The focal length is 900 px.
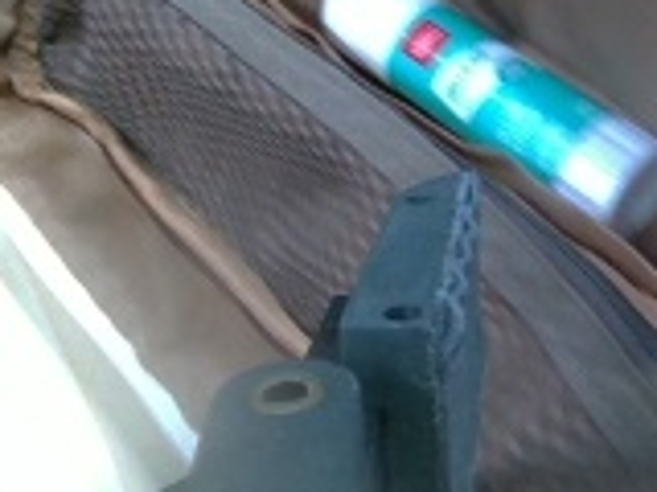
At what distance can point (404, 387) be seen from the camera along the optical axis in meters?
0.073

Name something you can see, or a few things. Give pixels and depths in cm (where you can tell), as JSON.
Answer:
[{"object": "mesh pocket", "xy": [207, 141]}, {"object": "case", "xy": [289, 149]}, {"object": "glue stick", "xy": [503, 88], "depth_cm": 20.2}]

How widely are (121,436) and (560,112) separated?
11.7cm

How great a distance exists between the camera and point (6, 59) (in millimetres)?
228

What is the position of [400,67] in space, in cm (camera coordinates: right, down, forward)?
(1.8, -4.4, 21.8)

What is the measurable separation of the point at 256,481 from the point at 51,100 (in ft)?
0.576

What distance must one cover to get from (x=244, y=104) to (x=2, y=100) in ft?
0.217

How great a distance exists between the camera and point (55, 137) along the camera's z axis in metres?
0.217

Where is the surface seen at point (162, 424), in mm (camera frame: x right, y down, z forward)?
(-33, 37, 204)

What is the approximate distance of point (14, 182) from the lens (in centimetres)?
21.6

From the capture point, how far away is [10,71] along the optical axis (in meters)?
0.227

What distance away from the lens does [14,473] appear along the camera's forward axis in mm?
207

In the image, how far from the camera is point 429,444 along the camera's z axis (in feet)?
0.242

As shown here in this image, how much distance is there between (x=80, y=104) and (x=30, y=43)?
0.074 feet

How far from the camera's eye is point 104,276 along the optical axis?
200 millimetres
